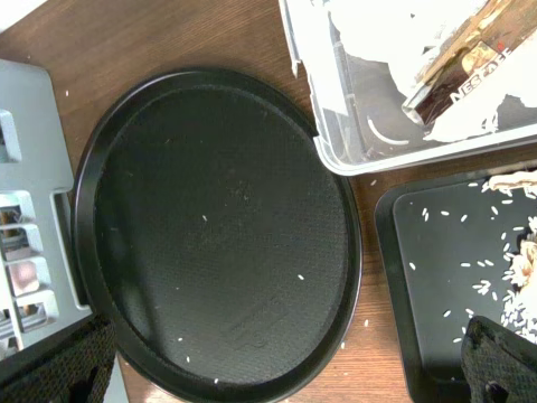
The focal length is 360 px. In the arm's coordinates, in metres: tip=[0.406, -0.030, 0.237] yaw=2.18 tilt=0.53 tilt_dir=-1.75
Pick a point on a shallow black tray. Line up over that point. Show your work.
Shallow black tray: pixel (442, 242)
Spot straight below the gripper: (392, 225)
Offset right in the image: about 0.042 m
Offset up in the image: about -0.012 m
Image right, in the arm's axes = (cos(yaw), sin(yaw)) = (cos(2.18), sin(2.18)) = (-0.572, 0.820)
Image up, in the arm's axes = (-sin(yaw), cos(yaw)) = (-0.820, -0.572)
Move = offset right * image right + offset up * image up = 0.042 * (-0.572, 0.820) + (-0.012) * (-0.820, -0.572) = (-0.014, 0.041) m
New position = tip + move = (0.406, -0.030) + (-0.014, 0.041) = (0.392, 0.011) m
Length of the move = sqrt((-0.014)^2 + 0.041^2) = 0.043 m
Lined up before moving (within 0.02 m)? 0.043 >= 0.02, so no
